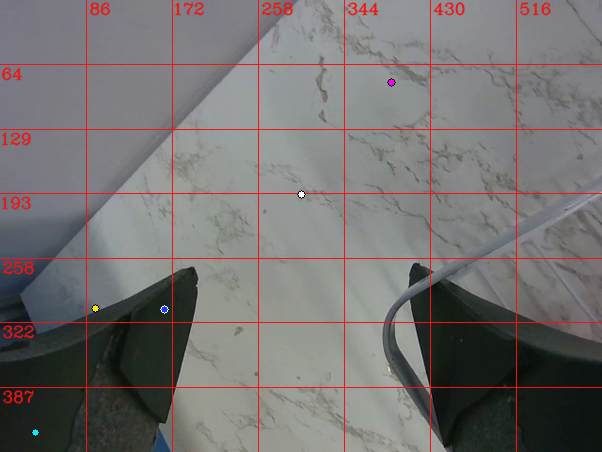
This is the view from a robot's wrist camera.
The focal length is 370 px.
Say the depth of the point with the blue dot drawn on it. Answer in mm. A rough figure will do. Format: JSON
{"estimate_mm": 114}
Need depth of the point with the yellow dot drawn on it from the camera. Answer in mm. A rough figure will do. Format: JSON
{"estimate_mm": 388}
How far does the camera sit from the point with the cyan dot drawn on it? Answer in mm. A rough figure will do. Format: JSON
{"estimate_mm": 64}
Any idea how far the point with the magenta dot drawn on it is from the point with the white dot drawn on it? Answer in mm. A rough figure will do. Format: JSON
{"estimate_mm": 94}
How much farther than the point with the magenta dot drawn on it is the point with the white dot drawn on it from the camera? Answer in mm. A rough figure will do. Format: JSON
{"estimate_mm": 37}
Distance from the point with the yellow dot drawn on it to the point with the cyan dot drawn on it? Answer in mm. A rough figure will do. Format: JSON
{"estimate_mm": 372}
